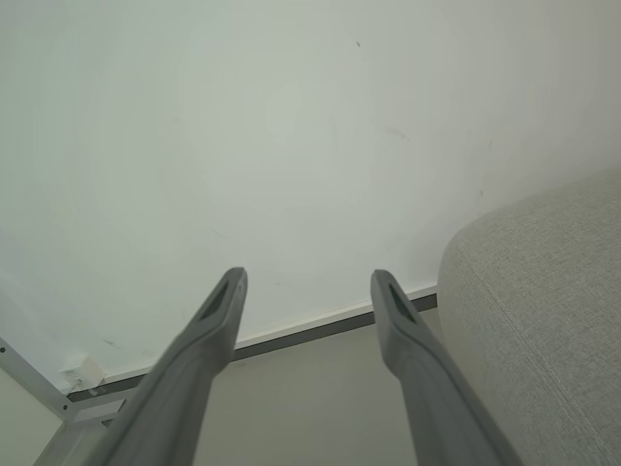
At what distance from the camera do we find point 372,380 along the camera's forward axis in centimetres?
66.4

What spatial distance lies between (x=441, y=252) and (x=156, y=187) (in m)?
0.647

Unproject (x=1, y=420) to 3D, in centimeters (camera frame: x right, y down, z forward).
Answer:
(-73.8, 44.3, 67.5)

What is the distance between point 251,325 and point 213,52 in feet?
2.057

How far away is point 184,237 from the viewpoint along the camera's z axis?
0.729 meters

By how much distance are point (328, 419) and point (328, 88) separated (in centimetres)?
65.0

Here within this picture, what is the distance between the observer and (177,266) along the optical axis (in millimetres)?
766

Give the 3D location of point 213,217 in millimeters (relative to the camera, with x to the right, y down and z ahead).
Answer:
(-218, -35, 704)

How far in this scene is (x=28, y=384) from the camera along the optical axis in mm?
750

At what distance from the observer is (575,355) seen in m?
0.219

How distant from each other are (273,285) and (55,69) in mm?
611

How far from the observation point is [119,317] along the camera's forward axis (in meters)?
0.847

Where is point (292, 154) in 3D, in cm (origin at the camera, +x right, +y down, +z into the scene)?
(-3.8, -15.5, 63.7)

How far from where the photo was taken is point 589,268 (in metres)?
0.262

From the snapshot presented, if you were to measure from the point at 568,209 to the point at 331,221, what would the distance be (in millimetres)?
429

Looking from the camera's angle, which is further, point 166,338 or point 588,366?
point 166,338

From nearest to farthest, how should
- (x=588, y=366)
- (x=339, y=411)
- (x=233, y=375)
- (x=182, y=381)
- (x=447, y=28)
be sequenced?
(x=182, y=381)
(x=588, y=366)
(x=447, y=28)
(x=339, y=411)
(x=233, y=375)

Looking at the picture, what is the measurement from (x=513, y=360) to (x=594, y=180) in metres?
0.261

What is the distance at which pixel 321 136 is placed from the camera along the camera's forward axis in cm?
62.0

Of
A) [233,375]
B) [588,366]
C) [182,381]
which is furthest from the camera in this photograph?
[233,375]

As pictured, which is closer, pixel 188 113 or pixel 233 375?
pixel 188 113

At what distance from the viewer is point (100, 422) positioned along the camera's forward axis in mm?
794

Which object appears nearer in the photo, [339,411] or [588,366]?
[588,366]
